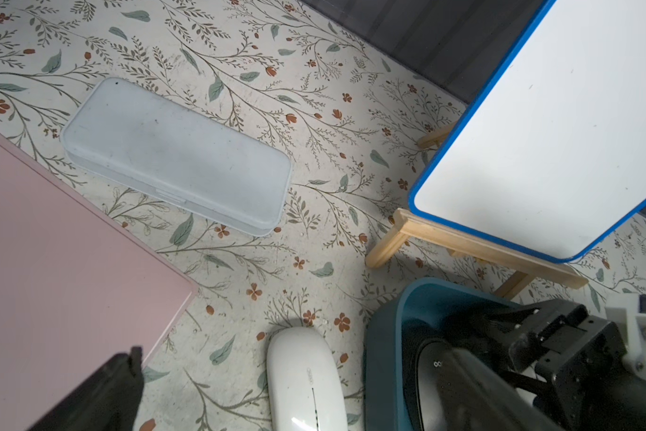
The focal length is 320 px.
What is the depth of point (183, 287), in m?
0.272
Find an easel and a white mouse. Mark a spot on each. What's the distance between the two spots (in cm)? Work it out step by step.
Easel: at (410, 226), depth: about 28.3 cm
White mouse: at (303, 379), depth: about 24.8 cm
Offset in the image plane: about 14.5 cm
Depth offset = 28.3 - 24.8 = 3.5 cm
Distance = sqrt(offset in the image plane^2 + depth offset^2) = sqrt(14.5^2 + 3.5^2) = 14.9 cm
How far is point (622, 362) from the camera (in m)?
0.230
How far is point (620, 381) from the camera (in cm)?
20.9
